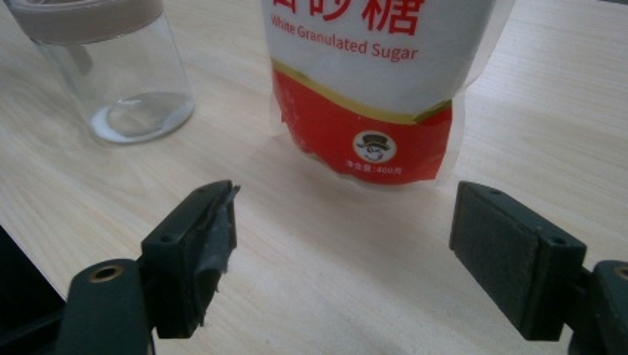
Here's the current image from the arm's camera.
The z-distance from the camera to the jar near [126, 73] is 19.9 cm.
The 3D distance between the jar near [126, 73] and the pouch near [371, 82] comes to 15.4 cm.
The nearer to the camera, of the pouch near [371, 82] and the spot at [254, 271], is the pouch near [371, 82].
